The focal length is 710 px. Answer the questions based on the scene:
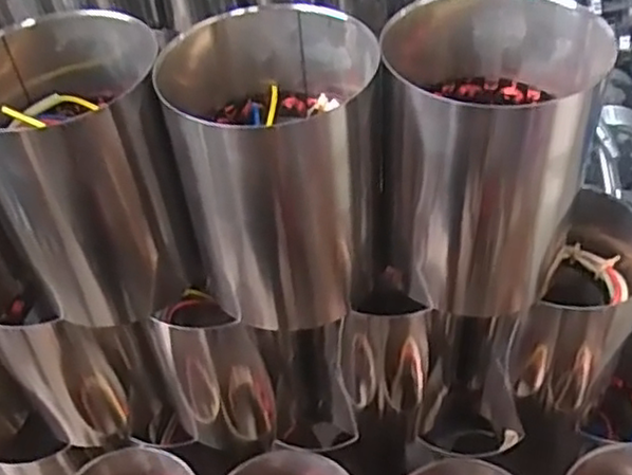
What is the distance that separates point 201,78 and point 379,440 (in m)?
0.377

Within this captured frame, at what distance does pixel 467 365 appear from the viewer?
0.566m

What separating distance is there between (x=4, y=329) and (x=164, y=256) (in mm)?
128

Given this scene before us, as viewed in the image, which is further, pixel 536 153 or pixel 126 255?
pixel 126 255

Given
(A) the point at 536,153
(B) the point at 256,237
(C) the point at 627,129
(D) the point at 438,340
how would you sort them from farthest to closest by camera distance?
(C) the point at 627,129
(D) the point at 438,340
(B) the point at 256,237
(A) the point at 536,153

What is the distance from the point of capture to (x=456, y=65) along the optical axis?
459 millimetres

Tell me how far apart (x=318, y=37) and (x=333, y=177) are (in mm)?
92

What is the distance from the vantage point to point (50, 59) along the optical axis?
0.456 meters

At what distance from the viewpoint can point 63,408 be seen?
57.2 centimetres

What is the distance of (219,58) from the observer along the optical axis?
0.441 metres

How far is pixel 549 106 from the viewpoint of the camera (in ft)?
1.219

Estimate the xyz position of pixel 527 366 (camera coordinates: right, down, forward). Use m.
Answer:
(0.161, 0.098, 0.544)

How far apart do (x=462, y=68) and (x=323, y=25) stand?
0.321ft

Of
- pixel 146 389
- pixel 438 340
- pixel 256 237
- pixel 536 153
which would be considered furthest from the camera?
pixel 146 389

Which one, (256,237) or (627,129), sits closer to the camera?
(256,237)

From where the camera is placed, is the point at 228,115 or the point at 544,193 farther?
the point at 228,115

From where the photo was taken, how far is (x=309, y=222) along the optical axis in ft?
1.425

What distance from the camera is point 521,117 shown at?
1.230ft

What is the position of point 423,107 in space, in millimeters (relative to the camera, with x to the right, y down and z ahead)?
(57, -69, 377)

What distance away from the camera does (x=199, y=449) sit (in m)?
0.593

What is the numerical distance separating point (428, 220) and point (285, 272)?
0.319ft

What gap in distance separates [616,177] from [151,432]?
1.616 feet

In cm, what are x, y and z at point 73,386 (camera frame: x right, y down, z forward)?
(-20.6, 12.7, 60.2)
